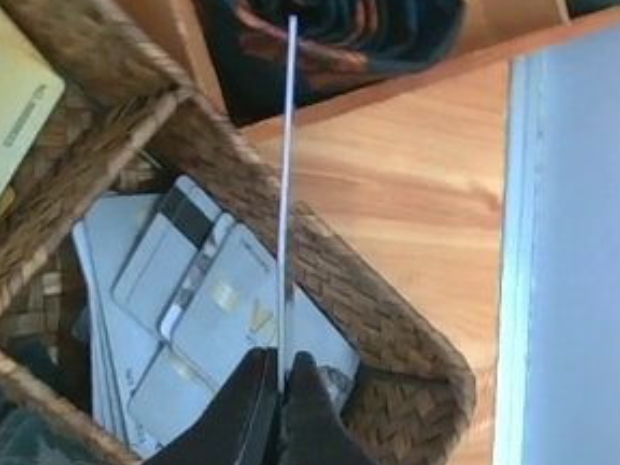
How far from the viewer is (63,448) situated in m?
0.312

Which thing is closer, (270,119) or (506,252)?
(270,119)

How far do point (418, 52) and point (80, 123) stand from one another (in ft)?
0.400

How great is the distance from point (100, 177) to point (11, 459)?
0.364 ft

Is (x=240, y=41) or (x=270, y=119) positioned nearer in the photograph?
(x=240, y=41)

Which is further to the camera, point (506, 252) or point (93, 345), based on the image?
point (506, 252)

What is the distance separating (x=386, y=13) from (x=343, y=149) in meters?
0.071

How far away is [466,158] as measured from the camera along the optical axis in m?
0.427

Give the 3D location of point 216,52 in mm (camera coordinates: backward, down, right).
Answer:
(-311, -60, -31)

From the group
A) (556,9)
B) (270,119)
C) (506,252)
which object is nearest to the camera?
(270,119)

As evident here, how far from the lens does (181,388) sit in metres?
0.319

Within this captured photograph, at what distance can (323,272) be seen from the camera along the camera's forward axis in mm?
328

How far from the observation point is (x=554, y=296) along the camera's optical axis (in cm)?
47.8

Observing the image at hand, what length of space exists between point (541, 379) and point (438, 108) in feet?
0.527

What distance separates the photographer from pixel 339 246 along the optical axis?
1.001 feet

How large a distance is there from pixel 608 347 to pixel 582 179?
85 millimetres

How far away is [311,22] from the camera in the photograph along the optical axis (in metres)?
0.344

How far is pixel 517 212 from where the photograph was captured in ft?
1.466

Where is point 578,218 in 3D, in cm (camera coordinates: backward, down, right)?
(-47.0, -0.7, 13.6)

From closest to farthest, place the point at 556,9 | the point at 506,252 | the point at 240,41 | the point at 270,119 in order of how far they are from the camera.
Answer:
the point at 240,41
the point at 270,119
the point at 556,9
the point at 506,252

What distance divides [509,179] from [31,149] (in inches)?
8.89

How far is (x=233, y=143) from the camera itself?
282 mm

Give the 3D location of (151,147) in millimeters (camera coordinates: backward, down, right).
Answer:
(-327, -30, -56)
